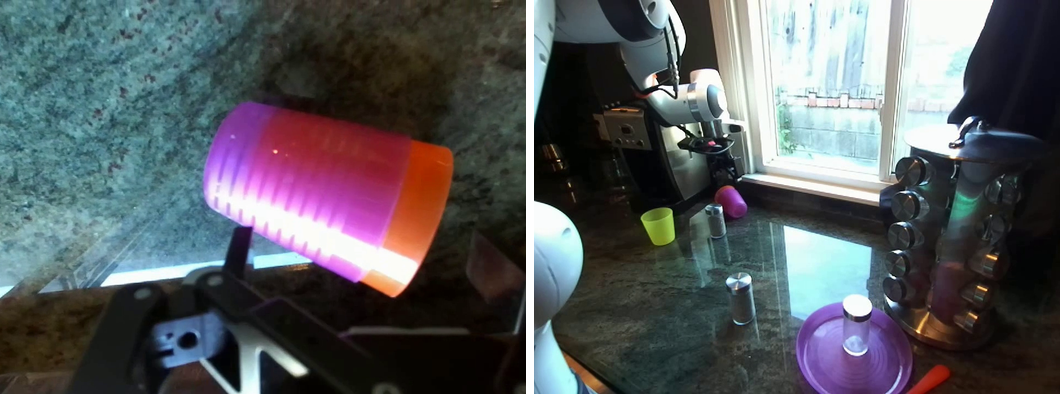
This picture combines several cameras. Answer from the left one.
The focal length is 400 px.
What depth does the camera see pixel [394, 108] at?
A: 0.216 m B: 0.149 m C: 0.103 m
A
What is the depth value of the counter seen at [96, 109]?
A: 0.239 m B: 0.492 m C: 1.012 m D: 2.084 m
A
The counter seen at [96, 109] is how far from pixel [117, 45]?
A: 0.086 m B: 0.018 m C: 0.186 m D: 0.039 m
D
